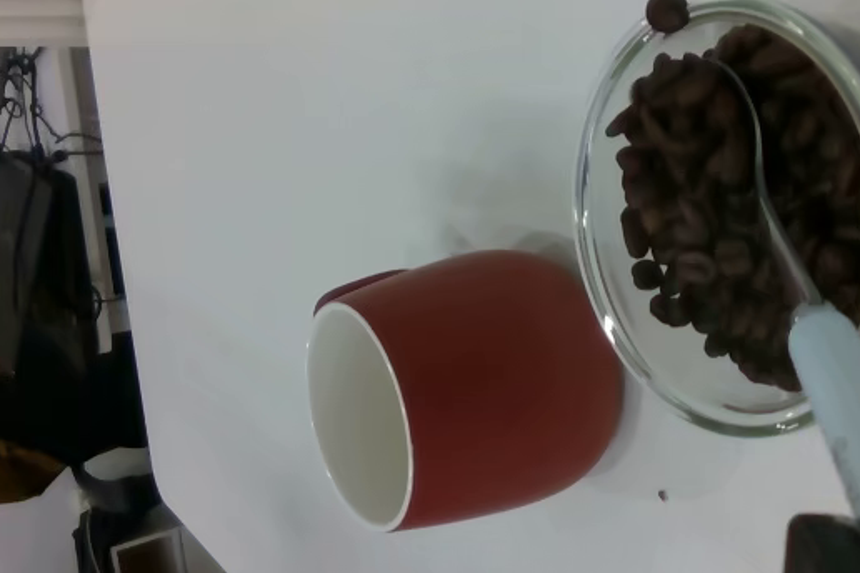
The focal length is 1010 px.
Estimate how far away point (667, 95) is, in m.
0.21
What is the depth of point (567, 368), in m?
0.34
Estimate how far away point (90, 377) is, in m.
1.44
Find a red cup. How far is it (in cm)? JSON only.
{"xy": [465, 385], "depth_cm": 31.5}
